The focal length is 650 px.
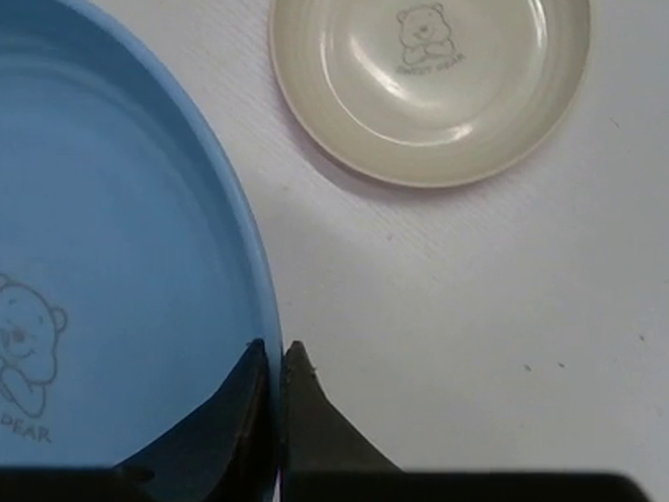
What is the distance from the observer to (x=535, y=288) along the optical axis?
0.44 m

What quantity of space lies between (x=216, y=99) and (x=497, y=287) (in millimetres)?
228

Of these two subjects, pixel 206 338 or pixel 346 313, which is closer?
pixel 206 338

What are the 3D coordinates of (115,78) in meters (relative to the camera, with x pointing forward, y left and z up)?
(0.172, 0.059, 0.046)

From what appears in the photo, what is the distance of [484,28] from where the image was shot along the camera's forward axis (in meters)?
0.44

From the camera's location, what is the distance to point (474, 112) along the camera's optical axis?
1.434ft

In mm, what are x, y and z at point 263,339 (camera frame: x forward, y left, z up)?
(151, 17, -21)

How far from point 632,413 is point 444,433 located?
0.13 meters

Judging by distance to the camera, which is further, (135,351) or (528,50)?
(528,50)

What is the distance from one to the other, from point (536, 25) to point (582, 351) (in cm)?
21.9

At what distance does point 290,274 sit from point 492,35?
0.21m

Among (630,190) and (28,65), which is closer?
(28,65)

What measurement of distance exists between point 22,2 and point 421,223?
307 mm

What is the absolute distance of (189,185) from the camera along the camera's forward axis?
0.17 m

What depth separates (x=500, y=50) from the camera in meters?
0.44

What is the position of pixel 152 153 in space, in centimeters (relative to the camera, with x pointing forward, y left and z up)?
(17.2, 4.9, 2.6)

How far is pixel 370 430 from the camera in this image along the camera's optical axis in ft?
1.42

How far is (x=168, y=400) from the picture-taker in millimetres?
170

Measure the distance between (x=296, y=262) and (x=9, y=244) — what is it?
263mm

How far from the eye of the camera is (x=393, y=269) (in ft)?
1.43

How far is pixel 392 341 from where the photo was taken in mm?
435
